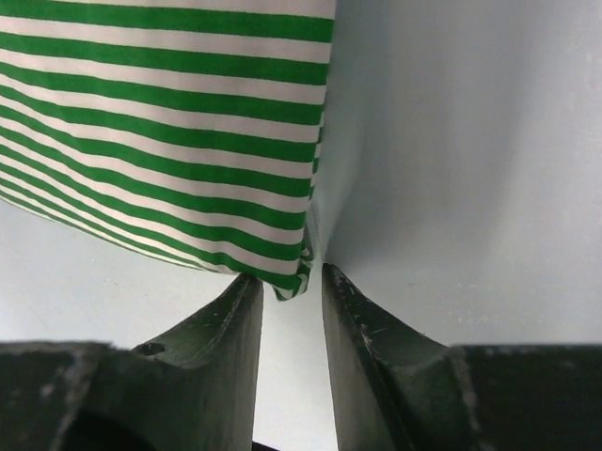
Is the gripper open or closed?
The gripper is partly open, with a gap between its fingertips.

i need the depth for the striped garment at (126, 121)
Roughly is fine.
12 cm

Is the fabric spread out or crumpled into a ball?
It is spread out, not crumpled into a ball.

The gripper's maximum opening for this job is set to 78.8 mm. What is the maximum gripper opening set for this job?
The maximum gripper opening is set to 78.8 mm.

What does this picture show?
A dark two-fingered gripper is at the corner of a green and white striped piece of fabric on a plain pale surface.

